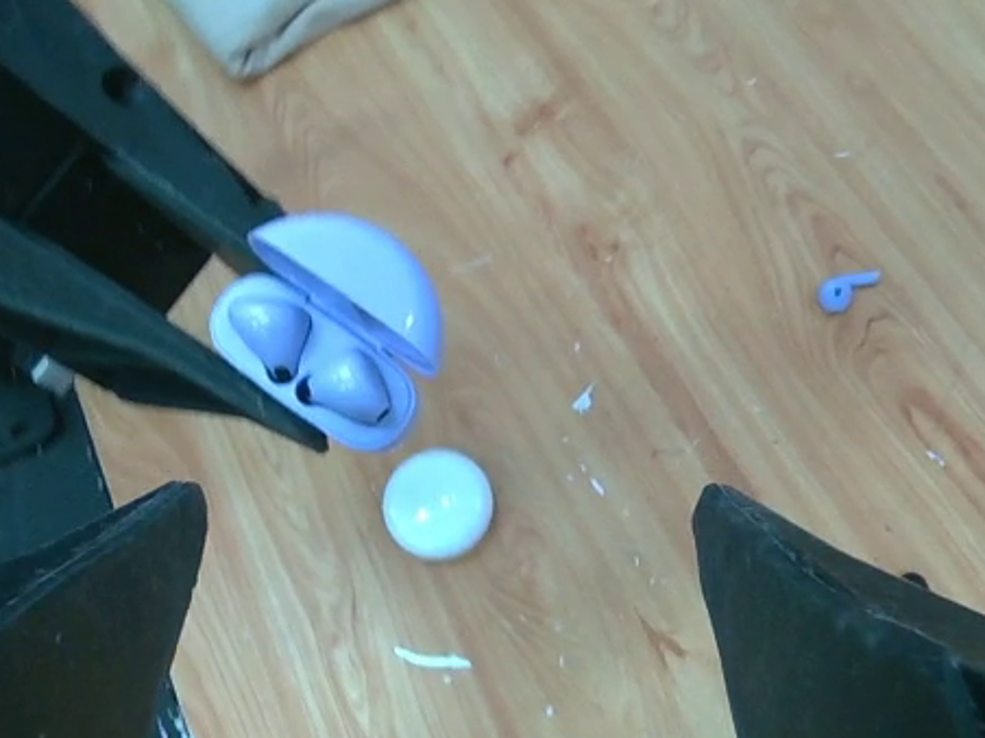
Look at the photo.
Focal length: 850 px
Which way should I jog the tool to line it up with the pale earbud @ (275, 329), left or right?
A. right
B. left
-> B
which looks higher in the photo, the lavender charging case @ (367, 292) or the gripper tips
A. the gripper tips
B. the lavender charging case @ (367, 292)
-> B
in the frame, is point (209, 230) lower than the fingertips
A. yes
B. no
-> B
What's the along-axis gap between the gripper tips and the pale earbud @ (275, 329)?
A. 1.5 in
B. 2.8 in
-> A
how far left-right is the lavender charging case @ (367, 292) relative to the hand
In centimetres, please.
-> left 1.6 cm
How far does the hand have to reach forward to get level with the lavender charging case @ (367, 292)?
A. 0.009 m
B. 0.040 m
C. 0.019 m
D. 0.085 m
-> B
